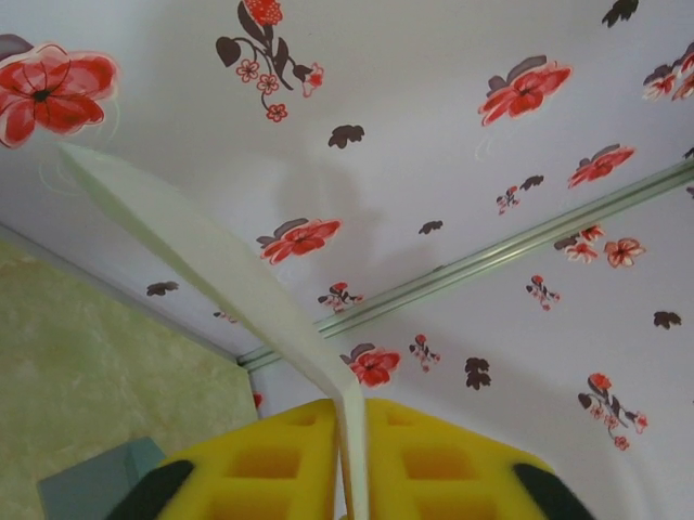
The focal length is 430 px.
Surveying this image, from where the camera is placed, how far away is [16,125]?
1.113ft

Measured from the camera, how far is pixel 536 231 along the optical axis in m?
0.819

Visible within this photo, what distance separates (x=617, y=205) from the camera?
811 millimetres

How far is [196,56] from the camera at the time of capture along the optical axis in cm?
34.8

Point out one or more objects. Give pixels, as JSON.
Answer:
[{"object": "sheet", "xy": [217, 271]}]

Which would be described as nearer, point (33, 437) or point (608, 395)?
point (33, 437)

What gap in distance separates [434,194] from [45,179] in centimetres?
46.8

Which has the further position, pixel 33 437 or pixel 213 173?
pixel 213 173

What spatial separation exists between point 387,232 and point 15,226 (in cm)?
46.1

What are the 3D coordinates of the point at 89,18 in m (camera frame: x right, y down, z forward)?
(-0.183, -0.171, 0.300)

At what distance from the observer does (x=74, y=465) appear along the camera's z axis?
0.348 m

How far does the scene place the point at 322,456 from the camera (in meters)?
0.067

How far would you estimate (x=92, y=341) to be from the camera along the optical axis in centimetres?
43.1

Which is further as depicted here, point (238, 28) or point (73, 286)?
point (73, 286)

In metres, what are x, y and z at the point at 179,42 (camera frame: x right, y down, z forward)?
(-0.133, -0.172, 0.334)

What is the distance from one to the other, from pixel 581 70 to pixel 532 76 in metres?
0.074

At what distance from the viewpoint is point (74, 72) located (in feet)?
1.063

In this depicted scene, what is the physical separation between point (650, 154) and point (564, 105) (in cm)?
30.5
